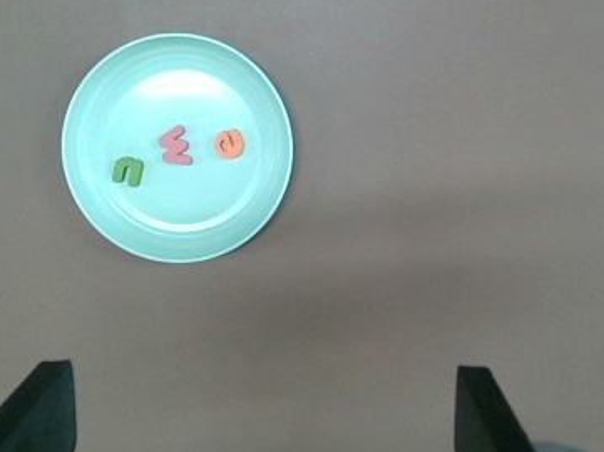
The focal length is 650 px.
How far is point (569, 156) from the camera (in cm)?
58.7
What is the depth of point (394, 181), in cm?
58.7
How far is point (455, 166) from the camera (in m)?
0.586
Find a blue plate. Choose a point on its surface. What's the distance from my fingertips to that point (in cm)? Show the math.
Where the fingertips would meet: pixel (271, 379), depth ~ 16.4 cm
Blue plate: pixel (178, 144), depth ~ 57.5 cm
Forward = object depth - fingertip depth = 57.5 - 16.4 = 41.1 cm
Right of the fingertips ~ -10.9 cm
Down from the fingertips ~ -5.8 cm
Total distance = sqrt(forward**2 + right**2 + down**2) = sqrt(41.1**2 + (-10.9)**2 + (-5.8)**2) = 42.9 cm
